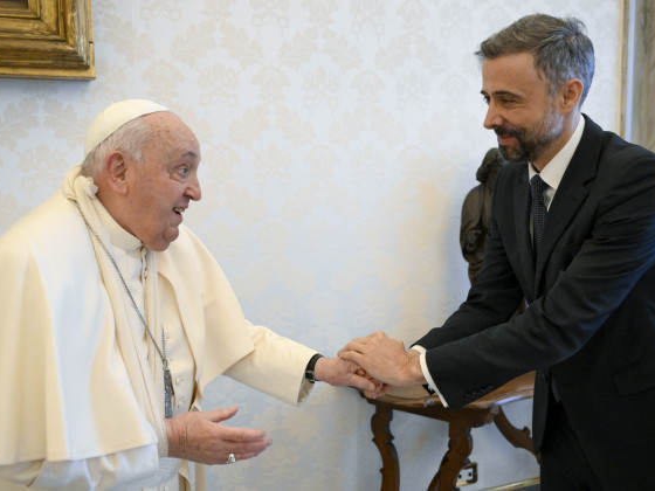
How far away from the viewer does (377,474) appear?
360 centimetres

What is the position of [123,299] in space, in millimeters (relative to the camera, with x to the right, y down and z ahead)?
(-527, 140, 1951)

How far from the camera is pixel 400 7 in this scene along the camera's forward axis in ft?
11.3

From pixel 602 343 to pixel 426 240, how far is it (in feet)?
5.16

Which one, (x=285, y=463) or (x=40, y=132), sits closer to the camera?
(x=40, y=132)

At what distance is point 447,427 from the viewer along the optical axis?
377 cm

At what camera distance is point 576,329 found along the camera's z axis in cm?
202

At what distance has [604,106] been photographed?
4.00 m

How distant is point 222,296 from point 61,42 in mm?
1127

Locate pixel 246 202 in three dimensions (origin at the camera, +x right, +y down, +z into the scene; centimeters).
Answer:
(-34, -18, 317)

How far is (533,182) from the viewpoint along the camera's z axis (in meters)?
2.25

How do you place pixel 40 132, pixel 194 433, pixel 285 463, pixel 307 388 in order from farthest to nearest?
pixel 285 463, pixel 40 132, pixel 307 388, pixel 194 433

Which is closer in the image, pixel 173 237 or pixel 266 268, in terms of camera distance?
pixel 173 237

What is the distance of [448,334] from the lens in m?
2.59

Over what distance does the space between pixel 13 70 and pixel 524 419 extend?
115 inches

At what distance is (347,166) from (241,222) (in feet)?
1.80

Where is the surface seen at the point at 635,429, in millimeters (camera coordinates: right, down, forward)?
(820, 490, 2027)

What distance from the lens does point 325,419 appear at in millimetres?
3459

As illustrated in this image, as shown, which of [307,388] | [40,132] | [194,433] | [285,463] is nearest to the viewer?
[194,433]

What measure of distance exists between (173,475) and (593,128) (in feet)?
5.11

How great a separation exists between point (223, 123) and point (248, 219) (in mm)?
410

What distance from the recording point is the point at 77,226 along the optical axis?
191cm
